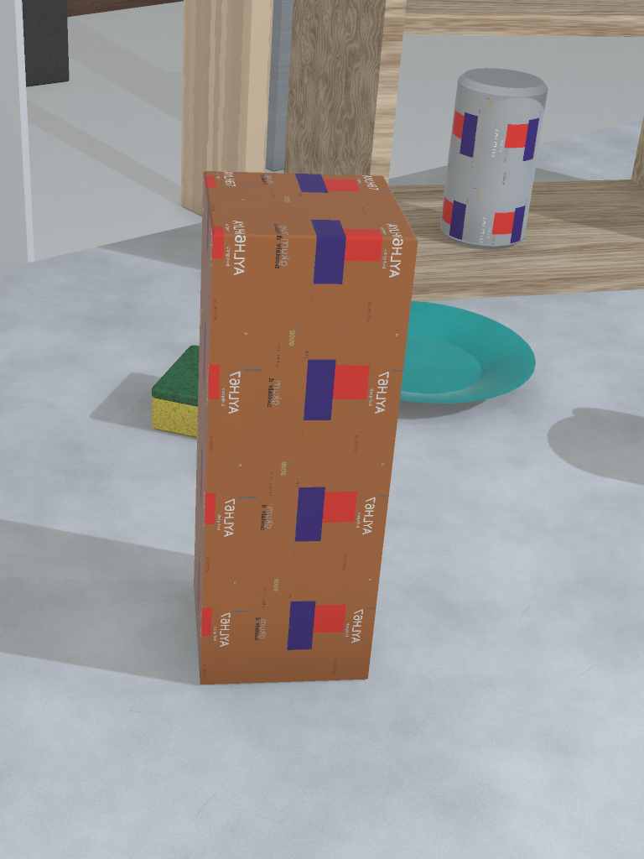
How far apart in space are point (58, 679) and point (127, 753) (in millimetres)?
53

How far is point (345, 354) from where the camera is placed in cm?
44.0

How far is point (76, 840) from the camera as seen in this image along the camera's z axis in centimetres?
43.4

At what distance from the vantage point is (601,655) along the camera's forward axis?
54.3 cm

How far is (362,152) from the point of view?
825 millimetres

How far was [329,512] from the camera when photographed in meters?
0.473

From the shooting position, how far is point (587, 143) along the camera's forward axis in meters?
1.262

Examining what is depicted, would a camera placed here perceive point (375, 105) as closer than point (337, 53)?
Yes

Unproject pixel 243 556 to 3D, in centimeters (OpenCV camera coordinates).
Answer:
(-3.0, 4.9, 47.8)

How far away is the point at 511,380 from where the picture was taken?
74.4 centimetres

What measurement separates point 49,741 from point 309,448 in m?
0.152

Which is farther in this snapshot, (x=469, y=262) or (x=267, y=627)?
(x=469, y=262)

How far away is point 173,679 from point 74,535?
0.115 meters

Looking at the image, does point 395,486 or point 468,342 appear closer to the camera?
point 395,486

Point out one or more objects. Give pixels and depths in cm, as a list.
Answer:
- can (492, 157): 89.7 cm

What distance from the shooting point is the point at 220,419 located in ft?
1.465

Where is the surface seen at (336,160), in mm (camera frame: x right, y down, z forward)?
(11, -192, 881)

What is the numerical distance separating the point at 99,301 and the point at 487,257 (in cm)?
29.1
